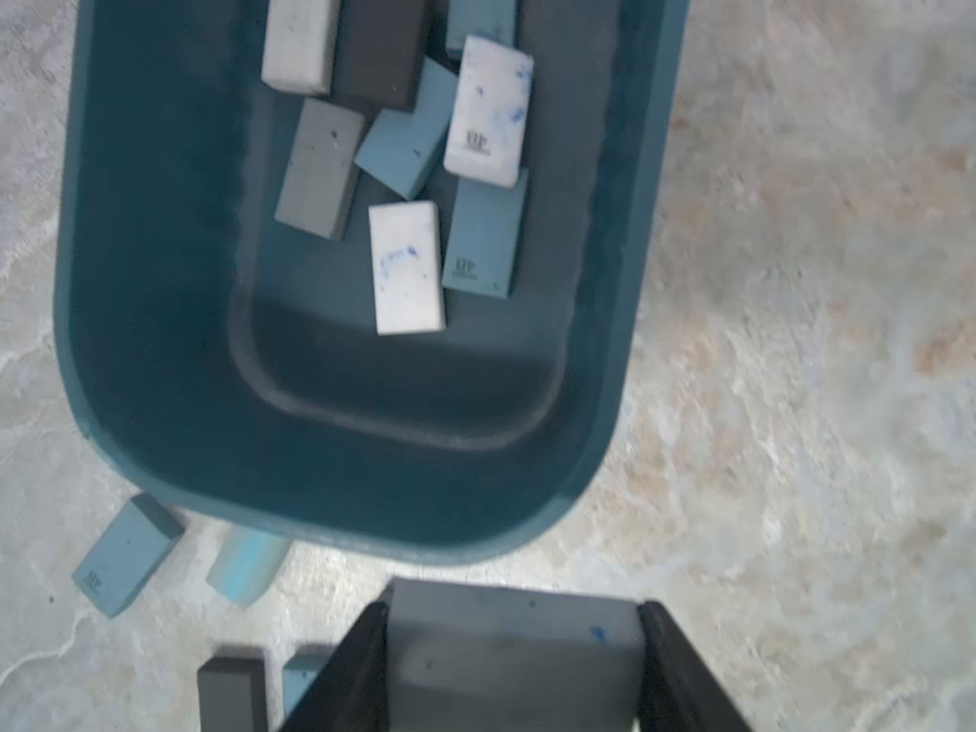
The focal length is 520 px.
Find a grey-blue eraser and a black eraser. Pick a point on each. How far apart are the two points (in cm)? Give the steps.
Grey-blue eraser: at (142, 532), depth ≈ 21.4 cm
Black eraser: at (229, 680), depth ≈ 21.1 cm
Offset in the image plane ≈ 6.6 cm
Depth offset = 21.4 − 21.1 = 0.3 cm
Distance = √(offset in the image plane² + depth offset²) = √(6.6² + 0.3²) = 6.6 cm
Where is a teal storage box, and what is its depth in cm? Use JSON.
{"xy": [420, 448], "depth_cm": 19.5}
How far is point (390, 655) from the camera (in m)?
0.087
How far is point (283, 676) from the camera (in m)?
0.210
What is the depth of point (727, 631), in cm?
19.6
